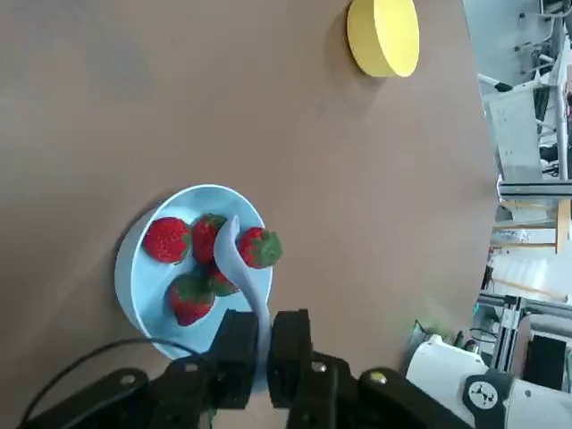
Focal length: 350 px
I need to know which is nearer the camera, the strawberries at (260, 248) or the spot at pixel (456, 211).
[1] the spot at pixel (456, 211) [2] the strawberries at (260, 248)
[2]
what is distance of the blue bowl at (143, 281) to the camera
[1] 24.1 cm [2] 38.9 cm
[1]
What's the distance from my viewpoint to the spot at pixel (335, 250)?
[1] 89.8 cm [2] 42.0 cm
[2]
